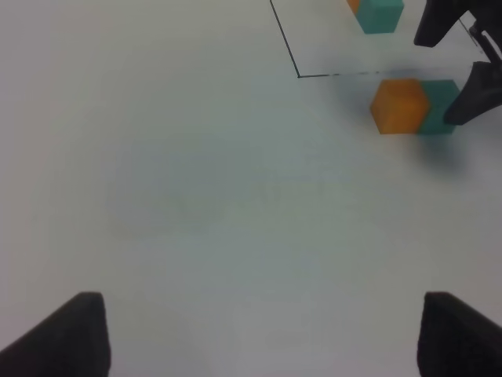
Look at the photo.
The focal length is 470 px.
The gap between the jaw tips and the teal-green cube seen at <441, 92> is about 41.9 cm.
Only counting the approach direction, the orange cube seen at <401, 105> is forward of the fingertip plane by 36.0 cm.
Lining my fingers up with the orange cube seen at <401, 105> takes a sideways move of 14.2 cm to the right.
